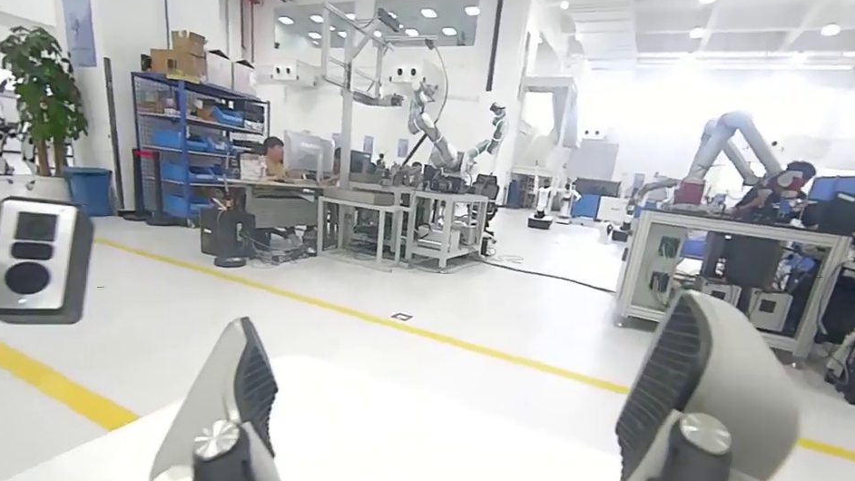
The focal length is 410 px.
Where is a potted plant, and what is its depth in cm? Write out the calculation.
Position in the image: (31, 53)
Endpoints: (18, 107), (77, 87)
Apparent size = sqrt((77 - 18)^2 + (107 - 87)^2) = 62 px
Physical size ≈ 58.4 cm
Distance from the camera = focal length * physical size / apparent size = 410 * 58.4 / 62 = 386.2 cm
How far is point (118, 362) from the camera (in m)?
1.862
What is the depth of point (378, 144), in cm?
509.4
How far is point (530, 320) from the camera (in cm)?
313.8
